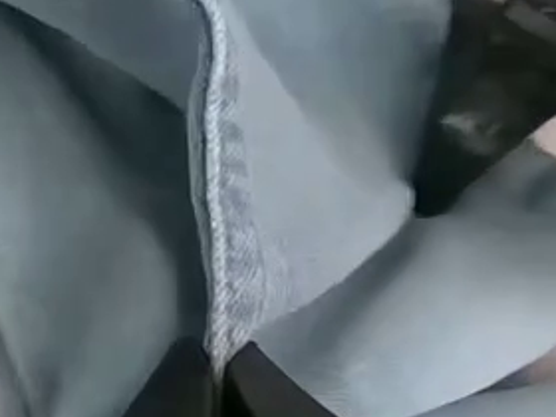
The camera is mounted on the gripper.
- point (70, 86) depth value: 200 mm
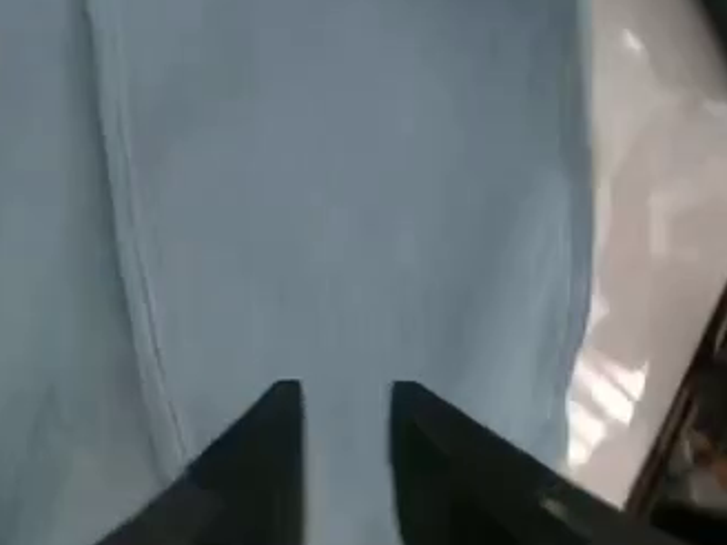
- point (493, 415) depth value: 359 mm
